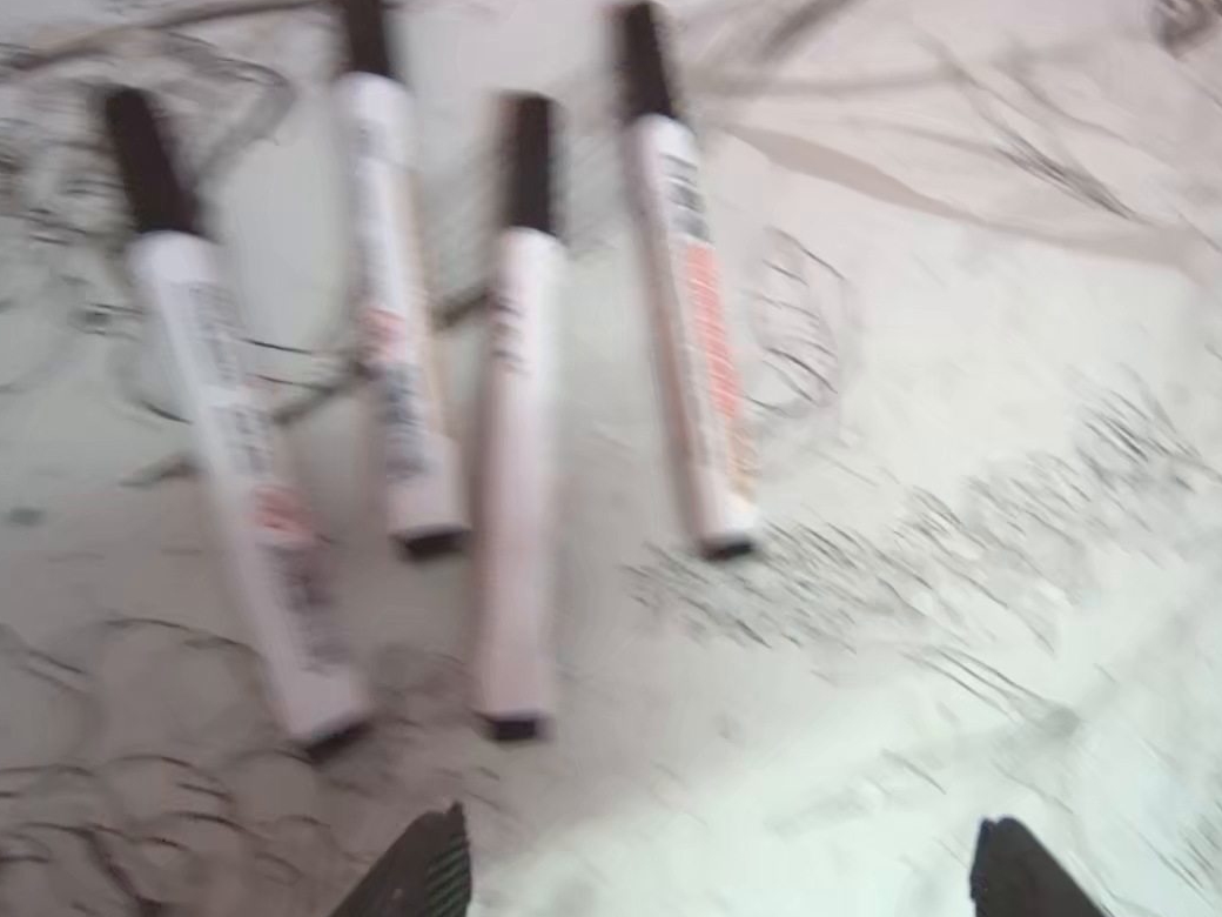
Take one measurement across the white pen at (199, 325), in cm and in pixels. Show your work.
True size ~ 13.8 cm
Endpoints: (124, 87), (332, 742)
Apparent size = sqrt((332 - 124)**2 + (742 - 87)**2) = 687 px
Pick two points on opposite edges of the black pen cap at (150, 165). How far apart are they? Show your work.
True size ~ 3.4 cm
Endpoints: (126, 87), (170, 230)
Apparent size = sqrt((170 - 126)**2 + (230 - 87)**2) = 150 px
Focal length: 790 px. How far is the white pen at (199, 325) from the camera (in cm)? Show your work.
Distance from the camera = focal length * true size / apparent size = 790 * 13.8 / 687 = 15.9 cm
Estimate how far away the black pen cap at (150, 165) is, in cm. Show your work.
Distance from the camera = focal length * true size / apparent size = 790 * 3.4 / 150 = 17.9 cm
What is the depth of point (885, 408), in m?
0.208
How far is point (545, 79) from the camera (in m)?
0.207
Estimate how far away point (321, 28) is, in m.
0.194
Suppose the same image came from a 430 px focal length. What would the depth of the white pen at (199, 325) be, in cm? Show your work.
Distance from the camera = focal length * true size / apparent size = 430 * 13.8 / 687 = 8.6 cm
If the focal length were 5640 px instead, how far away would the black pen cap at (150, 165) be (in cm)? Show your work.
Distance from the camera = focal length * true size / apparent size = 5640 * 3.4 / 150 = 127.8 cm
